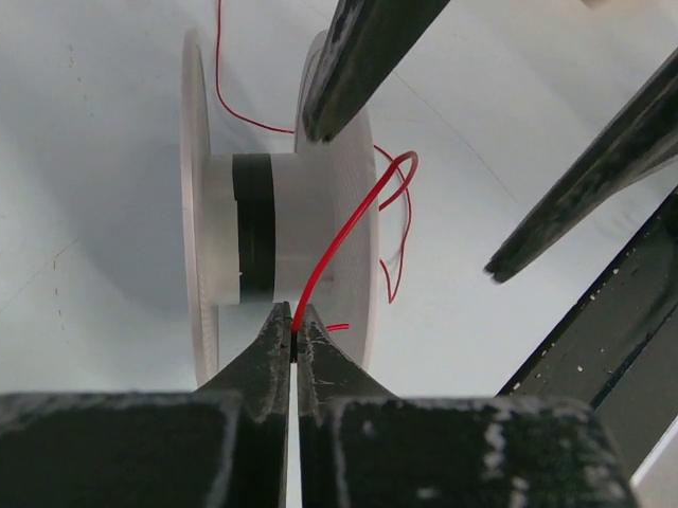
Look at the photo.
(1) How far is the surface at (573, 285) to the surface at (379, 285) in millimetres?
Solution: 170 mm.
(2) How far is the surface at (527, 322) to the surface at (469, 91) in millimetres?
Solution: 202 mm.
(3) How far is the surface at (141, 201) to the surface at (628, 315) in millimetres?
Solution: 411 mm.
